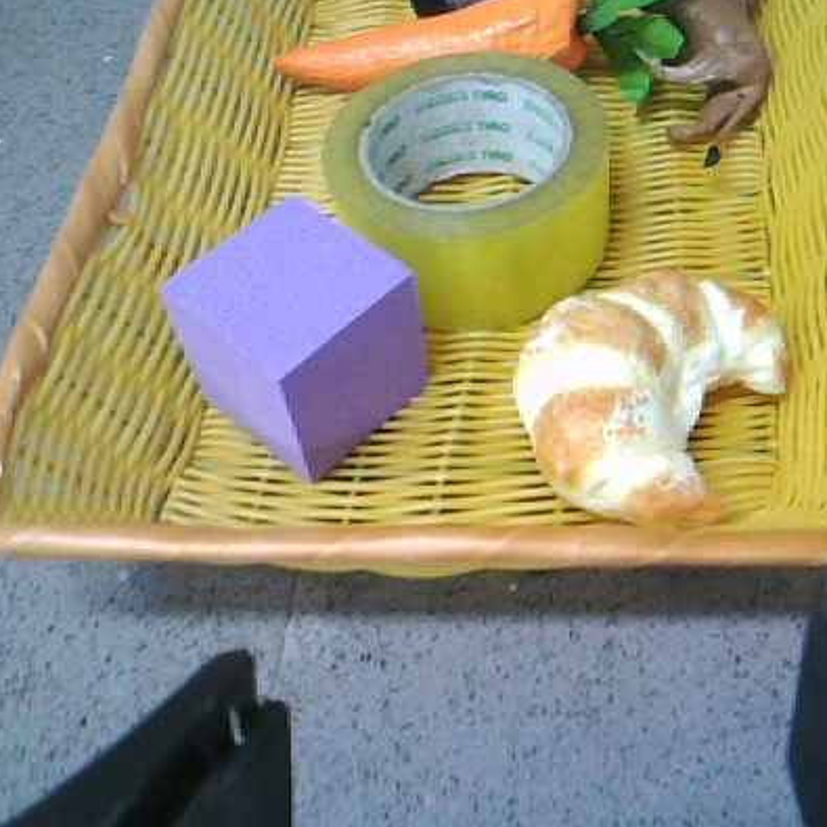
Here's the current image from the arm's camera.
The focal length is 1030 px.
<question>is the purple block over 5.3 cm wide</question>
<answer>yes</answer>
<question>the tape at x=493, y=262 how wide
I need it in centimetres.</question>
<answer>From the image, the width of the tape at x=493, y=262 is estimated at 10.2 cm.</answer>
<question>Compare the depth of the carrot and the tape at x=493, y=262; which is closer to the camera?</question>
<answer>The carrot and the tape at x=493, y=262 differ in depth, and the closer of them is the tape.</answer>
